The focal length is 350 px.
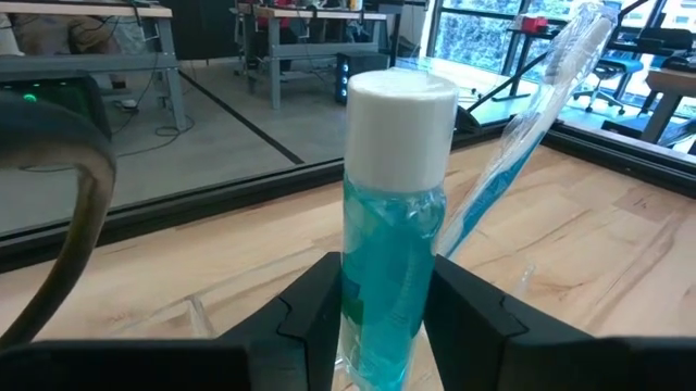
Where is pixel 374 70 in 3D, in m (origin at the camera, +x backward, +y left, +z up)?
(-3.447, -0.239, 1.264)

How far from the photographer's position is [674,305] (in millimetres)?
247

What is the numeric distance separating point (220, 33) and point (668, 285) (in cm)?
445.7

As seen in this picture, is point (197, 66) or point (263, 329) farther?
point (197, 66)

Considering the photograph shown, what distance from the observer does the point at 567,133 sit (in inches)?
20.88

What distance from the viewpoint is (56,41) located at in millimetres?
2216

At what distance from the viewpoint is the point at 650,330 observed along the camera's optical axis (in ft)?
0.739

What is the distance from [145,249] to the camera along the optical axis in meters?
0.255

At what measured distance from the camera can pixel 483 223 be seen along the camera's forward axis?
0.322m

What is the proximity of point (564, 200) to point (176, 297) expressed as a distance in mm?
375

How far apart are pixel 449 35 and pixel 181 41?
337.2cm

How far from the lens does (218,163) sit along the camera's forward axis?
2.252m

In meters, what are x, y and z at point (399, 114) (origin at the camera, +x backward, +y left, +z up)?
(-0.066, -0.009, 0.016)

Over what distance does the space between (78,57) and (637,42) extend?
4.130m

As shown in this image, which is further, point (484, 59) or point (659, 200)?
point (484, 59)

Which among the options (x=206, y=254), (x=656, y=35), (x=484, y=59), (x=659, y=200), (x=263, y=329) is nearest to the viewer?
(x=263, y=329)

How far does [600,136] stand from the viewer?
0.514 m

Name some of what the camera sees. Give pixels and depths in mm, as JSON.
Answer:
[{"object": "small blue tube", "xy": [392, 229], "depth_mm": 77}]
